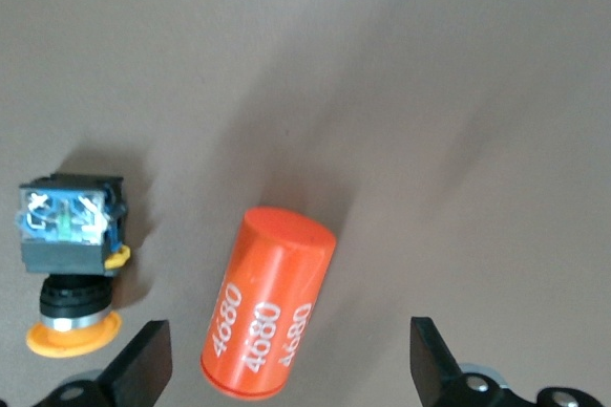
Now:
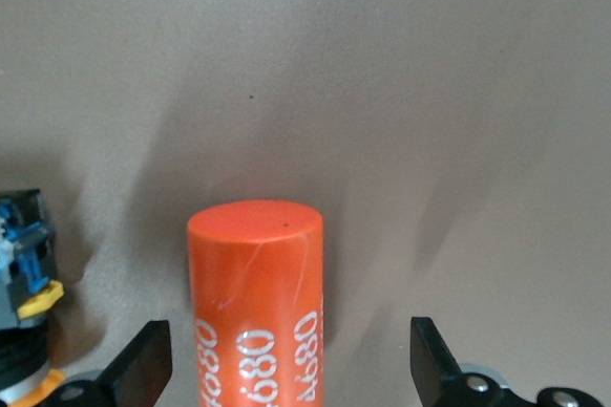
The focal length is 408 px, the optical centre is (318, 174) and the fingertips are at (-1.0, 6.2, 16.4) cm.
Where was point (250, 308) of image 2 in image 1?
[271, 287]
